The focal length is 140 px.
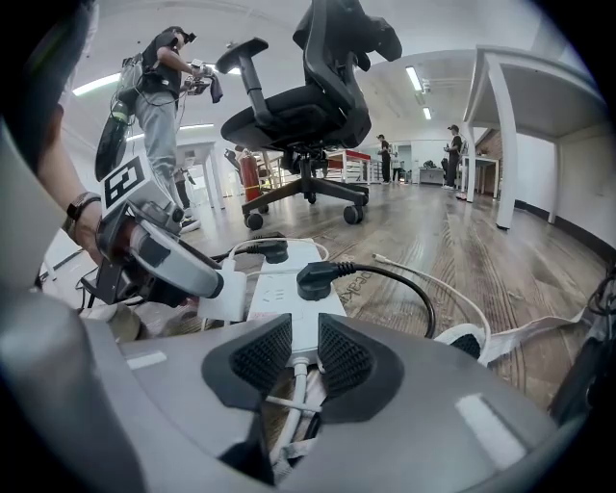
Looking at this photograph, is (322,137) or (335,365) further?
(322,137)

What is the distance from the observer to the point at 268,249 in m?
0.206

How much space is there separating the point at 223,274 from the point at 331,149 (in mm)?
689

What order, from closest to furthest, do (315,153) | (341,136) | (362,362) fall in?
(362,362) → (341,136) → (315,153)

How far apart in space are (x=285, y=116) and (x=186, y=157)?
5.374 feet

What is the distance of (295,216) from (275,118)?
0.395m

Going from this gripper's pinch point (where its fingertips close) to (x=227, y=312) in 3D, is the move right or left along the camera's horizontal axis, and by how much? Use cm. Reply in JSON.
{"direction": "left", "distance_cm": 6.7}

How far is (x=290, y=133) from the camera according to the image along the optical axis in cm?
47.1

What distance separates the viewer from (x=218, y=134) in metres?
4.409

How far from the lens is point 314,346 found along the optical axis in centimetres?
10.1

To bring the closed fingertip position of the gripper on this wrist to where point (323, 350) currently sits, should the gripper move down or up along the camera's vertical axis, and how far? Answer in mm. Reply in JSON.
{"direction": "down", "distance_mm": 26}

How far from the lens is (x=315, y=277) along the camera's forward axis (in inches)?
5.21

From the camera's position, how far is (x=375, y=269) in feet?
0.488

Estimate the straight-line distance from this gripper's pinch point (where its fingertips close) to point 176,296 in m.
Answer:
0.129

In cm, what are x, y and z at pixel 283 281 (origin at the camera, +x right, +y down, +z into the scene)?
(-2.6, 4.1, 15.5)

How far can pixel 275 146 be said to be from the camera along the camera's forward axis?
596 millimetres

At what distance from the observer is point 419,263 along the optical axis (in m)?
0.217

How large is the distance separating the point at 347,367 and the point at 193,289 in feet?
0.424

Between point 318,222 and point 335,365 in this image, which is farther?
point 318,222

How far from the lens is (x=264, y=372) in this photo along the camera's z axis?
70 millimetres

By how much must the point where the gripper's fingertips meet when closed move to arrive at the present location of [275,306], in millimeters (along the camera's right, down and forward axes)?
(-22, 5, 20)

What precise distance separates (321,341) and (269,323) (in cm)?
4.1

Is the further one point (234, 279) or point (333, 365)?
point (234, 279)

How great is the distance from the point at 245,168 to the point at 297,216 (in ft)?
2.367

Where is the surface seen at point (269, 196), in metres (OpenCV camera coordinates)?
(-0.146, -0.181, 0.536)

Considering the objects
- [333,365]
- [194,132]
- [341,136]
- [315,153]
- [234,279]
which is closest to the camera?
[333,365]

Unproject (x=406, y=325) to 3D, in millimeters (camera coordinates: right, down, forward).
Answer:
(102, 84, 120)
